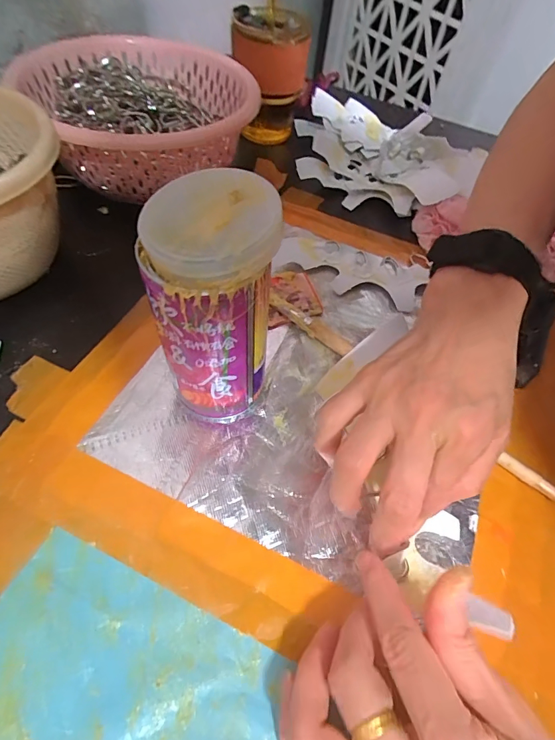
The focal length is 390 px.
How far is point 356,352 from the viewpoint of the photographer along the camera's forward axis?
29.9 centimetres

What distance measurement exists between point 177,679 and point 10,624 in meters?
0.09

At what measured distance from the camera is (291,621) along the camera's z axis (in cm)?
20.3

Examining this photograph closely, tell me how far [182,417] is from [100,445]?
0.05 m

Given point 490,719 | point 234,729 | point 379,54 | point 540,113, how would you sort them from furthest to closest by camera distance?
1. point 379,54
2. point 540,113
3. point 234,729
4. point 490,719

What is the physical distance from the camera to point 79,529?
0.22 meters

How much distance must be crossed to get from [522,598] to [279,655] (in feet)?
0.46

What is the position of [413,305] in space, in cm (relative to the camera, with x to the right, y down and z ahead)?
(12.1, -5.8, 35.2)

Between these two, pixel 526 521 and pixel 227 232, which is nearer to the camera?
pixel 227 232

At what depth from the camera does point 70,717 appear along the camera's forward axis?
0.18 m

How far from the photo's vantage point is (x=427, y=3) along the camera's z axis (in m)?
0.63

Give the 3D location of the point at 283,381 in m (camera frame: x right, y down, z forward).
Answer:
(0.004, 0.009, 0.295)

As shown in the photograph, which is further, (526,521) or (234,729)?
(526,521)

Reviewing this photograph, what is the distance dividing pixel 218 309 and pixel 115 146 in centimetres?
23.5

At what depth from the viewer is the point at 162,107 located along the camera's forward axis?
45.4 centimetres

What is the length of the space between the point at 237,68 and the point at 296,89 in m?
0.07

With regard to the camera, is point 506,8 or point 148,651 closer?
point 148,651

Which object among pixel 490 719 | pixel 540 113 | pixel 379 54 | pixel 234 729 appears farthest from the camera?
pixel 379 54

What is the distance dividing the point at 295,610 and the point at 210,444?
0.11 meters

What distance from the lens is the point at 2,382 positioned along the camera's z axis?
10.74 inches

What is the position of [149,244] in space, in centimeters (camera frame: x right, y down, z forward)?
(-5.7, -5.6, 17.6)

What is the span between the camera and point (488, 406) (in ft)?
0.63

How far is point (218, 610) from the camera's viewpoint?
20.4 centimetres
